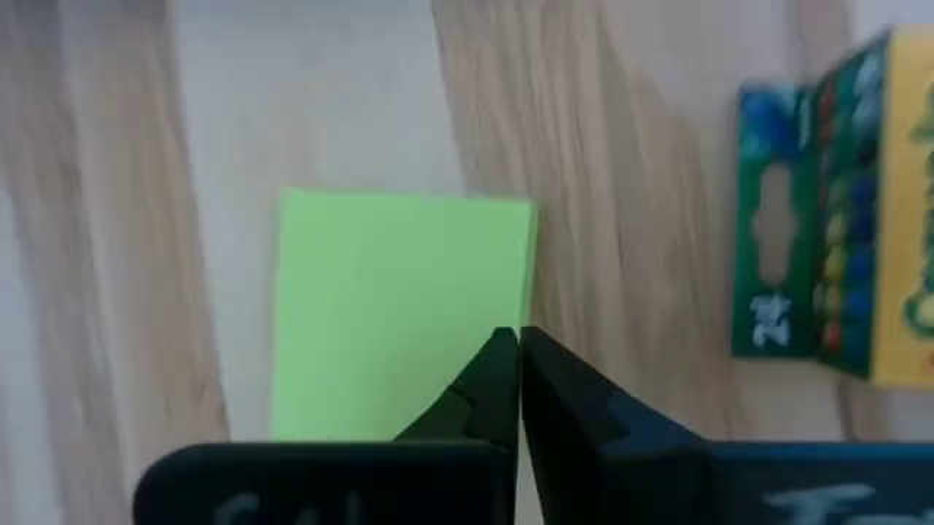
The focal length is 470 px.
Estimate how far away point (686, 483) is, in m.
0.037
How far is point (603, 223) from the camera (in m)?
0.131
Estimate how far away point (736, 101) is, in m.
0.124
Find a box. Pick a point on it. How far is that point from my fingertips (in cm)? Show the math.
Where the fingertips would meet: at (515, 349), depth: about 11.0 cm
Box: at (835, 213), depth: about 10.9 cm
Forward = object depth - fingertip depth = 10.9 - 11.0 = -0.1 cm
Right of the fingertips: about 7.5 cm
Down from the fingertips: about -3.2 cm
Straight-line distance = sqrt(forward^2 + right^2 + down^2) = sqrt((-0.1)^2 + 7.5^2 + (-3.2)^2) = 8.2 cm
